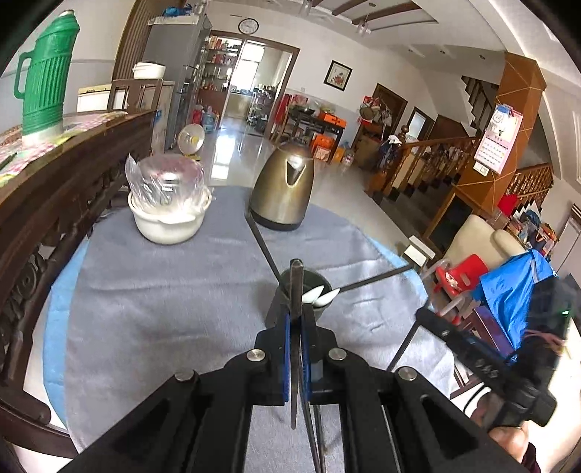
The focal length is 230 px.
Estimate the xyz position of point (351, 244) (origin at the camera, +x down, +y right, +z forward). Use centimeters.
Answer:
(2.1, 17.9, 65.1)

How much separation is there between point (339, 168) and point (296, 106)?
4.614 ft

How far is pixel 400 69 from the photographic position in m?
3.635

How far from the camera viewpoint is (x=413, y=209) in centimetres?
272.5

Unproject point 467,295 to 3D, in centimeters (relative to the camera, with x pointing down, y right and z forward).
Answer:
(38.8, 123.5, 119.6)

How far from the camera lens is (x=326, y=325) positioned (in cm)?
38.4

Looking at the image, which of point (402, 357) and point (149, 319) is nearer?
point (149, 319)

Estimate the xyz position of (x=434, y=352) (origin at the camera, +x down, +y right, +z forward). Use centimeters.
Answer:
(25.4, 32.6, 38.8)

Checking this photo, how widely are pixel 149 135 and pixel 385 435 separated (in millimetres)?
940

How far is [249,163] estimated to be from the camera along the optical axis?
2.739 metres

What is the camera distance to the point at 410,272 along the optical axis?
23.30 inches

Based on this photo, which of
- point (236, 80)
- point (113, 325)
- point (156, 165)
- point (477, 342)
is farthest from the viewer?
point (236, 80)

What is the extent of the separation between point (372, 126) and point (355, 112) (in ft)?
1.703

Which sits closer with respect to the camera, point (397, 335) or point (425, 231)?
point (397, 335)

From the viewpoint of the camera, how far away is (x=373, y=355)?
1.160 ft

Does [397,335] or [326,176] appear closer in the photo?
[397,335]

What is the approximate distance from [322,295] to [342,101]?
4856 mm

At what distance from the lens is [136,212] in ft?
1.141

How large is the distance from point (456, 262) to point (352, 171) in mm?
2999

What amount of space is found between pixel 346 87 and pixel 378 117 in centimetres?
103.4

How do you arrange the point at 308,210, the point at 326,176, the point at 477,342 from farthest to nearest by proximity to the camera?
the point at 326,176, the point at 308,210, the point at 477,342

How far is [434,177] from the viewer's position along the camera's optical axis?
3.066m

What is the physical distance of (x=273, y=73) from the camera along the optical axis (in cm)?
372.9
